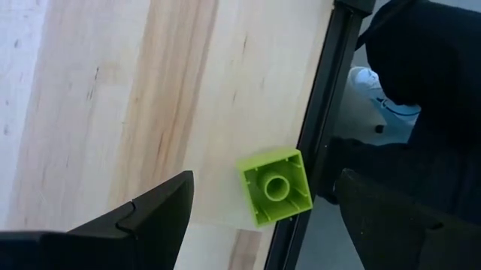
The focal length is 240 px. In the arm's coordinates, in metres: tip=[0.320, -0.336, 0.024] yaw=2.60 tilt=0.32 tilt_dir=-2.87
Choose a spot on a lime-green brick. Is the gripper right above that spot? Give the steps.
Lime-green brick: pixel (276, 186)
Spot straight below the gripper: (252, 168)
Gap right in the image ≈ 0.012 m
Gap up in the image ≈ -0.010 m
Image right, in the arm's axes = (cos(yaw), sin(yaw)) = (cos(2.60), sin(2.60)) = (-0.857, 0.516)
Image up, in the arm's axes = (-sin(yaw), cos(yaw)) = (-0.516, -0.857)
Move = gap right × image right + gap up × image up = 0.012 × (-0.857, 0.516) + (-0.010) × (-0.516, -0.857) = (-0.005, 0.015) m
Goal = tip + move = (0.320, -0.336) + (-0.005, 0.015) = (0.315, -0.321) m
Distance to move = √((-0.005)² + 0.015²) = 0.016 m
Lined up (within 0.02 m)? 0.016 < 0.02, so yes
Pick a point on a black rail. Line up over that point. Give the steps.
Black rail: pixel (316, 128)
Spot straight below the gripper: (252, 168)
Gap right in the image ≈ 0.043 m
Gap up in the image ≈ 0.019 m
Image right, in the arm's axes = (cos(yaw), sin(yaw)) = (cos(2.60), sin(2.60)) = (-0.857, 0.516)
Image up, in the arm's axes = (-sin(yaw), cos(yaw)) = (-0.516, -0.857)
Move = gap right × image right + gap up × image up = 0.043 × (-0.857, 0.516) + 0.019 × (-0.516, -0.857) = (-0.047, 0.006) m
Goal = tip + move = (0.320, -0.336) + (-0.047, 0.006) = (0.273, -0.330) m
Distance to move = √((-0.047)² + 0.006²) = 0.047 m
Lined up before the move (within 0.02 m)? 0.047 ≥ 0.02, so no
